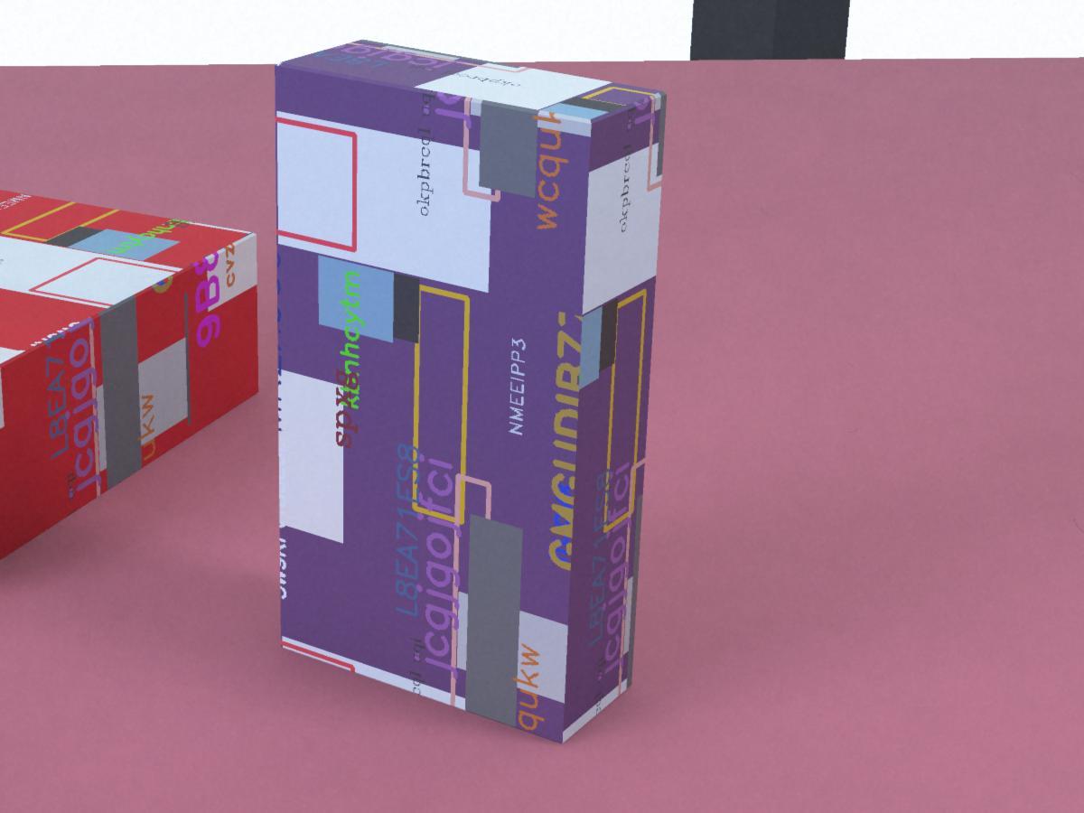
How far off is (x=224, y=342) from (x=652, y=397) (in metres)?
0.161

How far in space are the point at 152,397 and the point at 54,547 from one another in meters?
0.075

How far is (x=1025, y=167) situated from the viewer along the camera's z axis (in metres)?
1.118

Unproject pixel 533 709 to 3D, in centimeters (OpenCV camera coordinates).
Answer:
(-0.2, 8.0, 56.1)

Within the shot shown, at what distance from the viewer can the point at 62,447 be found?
0.667m

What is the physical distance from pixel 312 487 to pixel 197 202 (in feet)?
1.489

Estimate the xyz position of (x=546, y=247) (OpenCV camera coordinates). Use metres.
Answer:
(0.001, -0.039, 0.513)

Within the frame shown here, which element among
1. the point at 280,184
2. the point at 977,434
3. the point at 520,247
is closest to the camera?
the point at 520,247

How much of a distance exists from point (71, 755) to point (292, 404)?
108mm

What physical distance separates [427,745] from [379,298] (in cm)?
11.8

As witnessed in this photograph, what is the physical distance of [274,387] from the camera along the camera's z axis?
31.06 inches

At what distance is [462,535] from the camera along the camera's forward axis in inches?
21.85

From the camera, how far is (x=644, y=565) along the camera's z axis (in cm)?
66.1

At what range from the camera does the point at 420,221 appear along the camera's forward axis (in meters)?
0.531

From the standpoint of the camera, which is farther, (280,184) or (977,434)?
(977,434)

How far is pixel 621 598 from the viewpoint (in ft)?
1.873

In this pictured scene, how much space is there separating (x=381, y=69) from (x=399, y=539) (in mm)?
125

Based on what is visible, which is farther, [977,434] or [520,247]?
[977,434]

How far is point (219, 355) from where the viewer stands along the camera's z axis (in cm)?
74.9

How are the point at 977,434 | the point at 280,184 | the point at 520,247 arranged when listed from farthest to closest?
1. the point at 977,434
2. the point at 280,184
3. the point at 520,247

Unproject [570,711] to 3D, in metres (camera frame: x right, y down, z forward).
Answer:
(0.007, 0.080, 0.559)

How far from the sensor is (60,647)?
599 mm
